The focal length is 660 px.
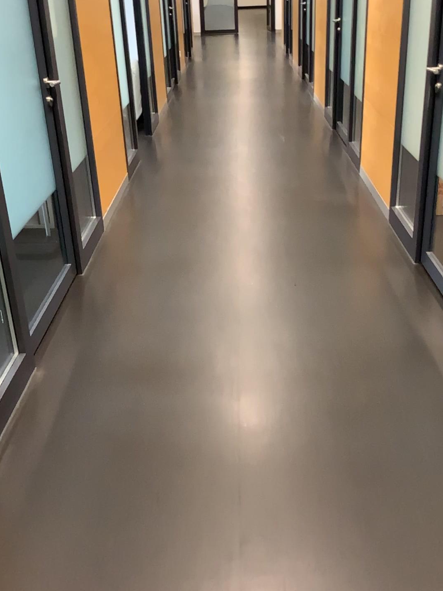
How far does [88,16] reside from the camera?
3.79 meters

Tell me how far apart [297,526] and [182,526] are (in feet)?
1.09

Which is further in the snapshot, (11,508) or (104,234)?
(104,234)

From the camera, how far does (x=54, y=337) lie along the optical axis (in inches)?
118

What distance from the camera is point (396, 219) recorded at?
396 cm

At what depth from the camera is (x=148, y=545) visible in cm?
191

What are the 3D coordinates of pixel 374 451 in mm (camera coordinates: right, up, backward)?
(506, -515, -2204)

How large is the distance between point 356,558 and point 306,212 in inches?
108

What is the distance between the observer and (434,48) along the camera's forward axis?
3.45 meters

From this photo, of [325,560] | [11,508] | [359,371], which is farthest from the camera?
[359,371]

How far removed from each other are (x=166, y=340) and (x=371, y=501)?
122cm

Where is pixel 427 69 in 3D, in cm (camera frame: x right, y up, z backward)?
(112, 122, -347)

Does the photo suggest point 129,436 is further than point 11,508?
Yes

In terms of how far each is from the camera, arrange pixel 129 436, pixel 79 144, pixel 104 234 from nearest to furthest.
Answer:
pixel 129 436, pixel 79 144, pixel 104 234

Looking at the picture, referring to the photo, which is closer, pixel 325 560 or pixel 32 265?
pixel 325 560

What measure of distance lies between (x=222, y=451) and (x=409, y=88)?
2406 mm

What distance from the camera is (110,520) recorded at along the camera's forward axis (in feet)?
6.54

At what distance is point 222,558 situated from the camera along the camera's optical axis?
185cm

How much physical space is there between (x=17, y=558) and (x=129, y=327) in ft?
4.21

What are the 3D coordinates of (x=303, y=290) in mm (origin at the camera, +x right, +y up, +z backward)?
(409, 25, -3294)

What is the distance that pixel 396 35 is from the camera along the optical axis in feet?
11.8

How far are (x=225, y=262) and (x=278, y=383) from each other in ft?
3.90

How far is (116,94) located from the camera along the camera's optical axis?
15.4ft
